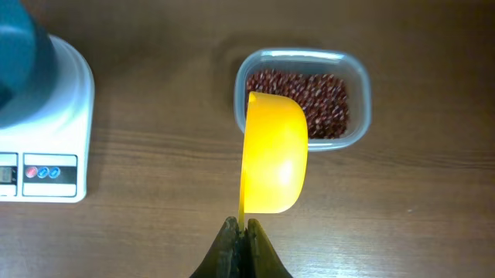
- Which is in closer range of the fingertips, the scale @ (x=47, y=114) or the yellow scoop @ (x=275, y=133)?
- The yellow scoop.
- in gripper frame, up/down to the bowl @ (x=295, y=60)? Round it.
- Up: 3 cm.
- Along the approach direction, how far is the bowl @ (x=295, y=60) past the fingertips? Round it.
- 25 cm.
- right shift needed to reach the bowl @ (x=295, y=60)?
- Yes.
